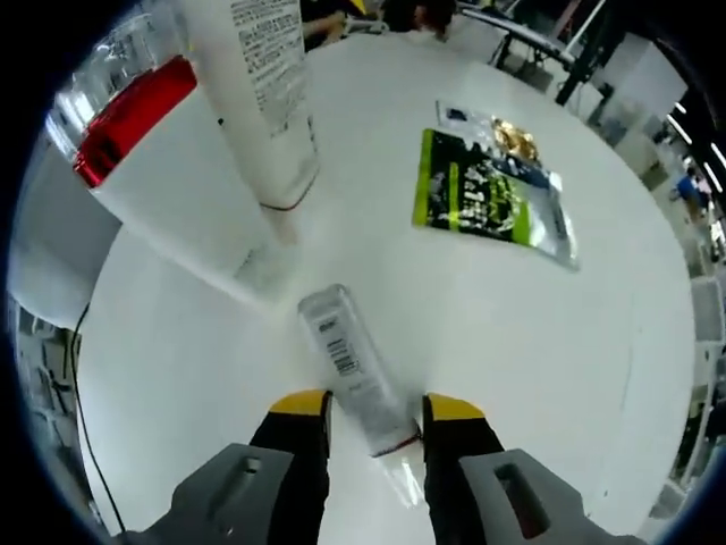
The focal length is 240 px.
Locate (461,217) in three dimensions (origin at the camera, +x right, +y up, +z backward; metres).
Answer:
(0.060, 0.048, -0.162)

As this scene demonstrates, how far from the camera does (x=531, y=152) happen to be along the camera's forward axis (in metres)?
0.205

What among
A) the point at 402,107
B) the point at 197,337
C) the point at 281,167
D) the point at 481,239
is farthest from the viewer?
the point at 402,107

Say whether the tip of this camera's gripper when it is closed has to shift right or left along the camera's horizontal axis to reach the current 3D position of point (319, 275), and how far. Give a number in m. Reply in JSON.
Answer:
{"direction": "left", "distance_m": 0.046}

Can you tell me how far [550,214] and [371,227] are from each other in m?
0.170

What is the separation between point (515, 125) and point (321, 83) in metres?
0.255

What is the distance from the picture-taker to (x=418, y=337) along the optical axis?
135 millimetres

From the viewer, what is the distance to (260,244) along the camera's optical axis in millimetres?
96

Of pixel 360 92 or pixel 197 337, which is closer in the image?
pixel 197 337

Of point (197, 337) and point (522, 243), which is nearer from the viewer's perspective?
point (197, 337)

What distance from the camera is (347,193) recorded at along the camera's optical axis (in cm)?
16.2

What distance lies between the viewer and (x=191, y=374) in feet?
0.374

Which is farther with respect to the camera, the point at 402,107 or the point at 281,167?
the point at 402,107

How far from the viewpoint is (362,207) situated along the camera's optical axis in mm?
159

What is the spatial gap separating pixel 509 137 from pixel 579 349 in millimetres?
232

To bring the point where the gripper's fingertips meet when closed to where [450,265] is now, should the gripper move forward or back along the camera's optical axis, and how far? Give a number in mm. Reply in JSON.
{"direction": "forward", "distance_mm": 23}

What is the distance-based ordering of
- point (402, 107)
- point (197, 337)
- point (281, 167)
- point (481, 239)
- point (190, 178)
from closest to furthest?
point (190, 178)
point (281, 167)
point (197, 337)
point (481, 239)
point (402, 107)

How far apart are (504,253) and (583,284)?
97 mm

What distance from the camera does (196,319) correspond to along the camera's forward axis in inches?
4.94

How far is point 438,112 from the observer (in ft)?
0.684

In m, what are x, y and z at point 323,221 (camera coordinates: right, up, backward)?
(-0.036, 0.041, -0.153)

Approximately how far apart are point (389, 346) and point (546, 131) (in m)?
0.373

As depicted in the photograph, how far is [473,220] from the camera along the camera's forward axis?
162 mm

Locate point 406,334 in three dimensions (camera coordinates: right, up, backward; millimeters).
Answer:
(17, -29, -135)

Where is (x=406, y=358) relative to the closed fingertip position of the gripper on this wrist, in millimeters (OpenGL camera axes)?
(5, 13, -3)

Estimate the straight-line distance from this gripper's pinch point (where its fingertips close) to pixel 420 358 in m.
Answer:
0.019

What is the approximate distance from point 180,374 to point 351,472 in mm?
127
